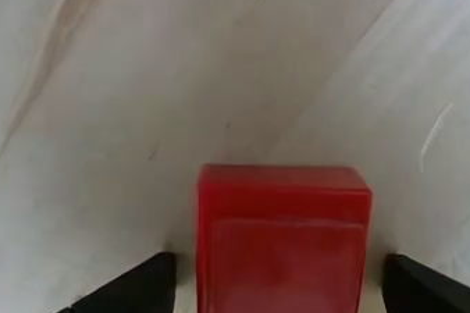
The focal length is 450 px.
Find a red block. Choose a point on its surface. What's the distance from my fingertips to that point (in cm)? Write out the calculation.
Where the fingertips would meet: pixel (278, 272), depth ≈ 11.0 cm
Red block: pixel (282, 214), depth ≈ 8.1 cm
Ahead = object depth − fingertip depth = 8.1 − 11.0 = -2.9 cm
Right of the fingertips ≈ -0.2 cm
Down from the fingertips ≈ -1.5 cm
Straight-line distance = √(ahead² + right² + down²) = √((-2.9)² + (-0.2)² + (-1.5)²) = 3.3 cm
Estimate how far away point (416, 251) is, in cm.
9.7
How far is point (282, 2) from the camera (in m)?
0.079
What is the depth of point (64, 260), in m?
0.098
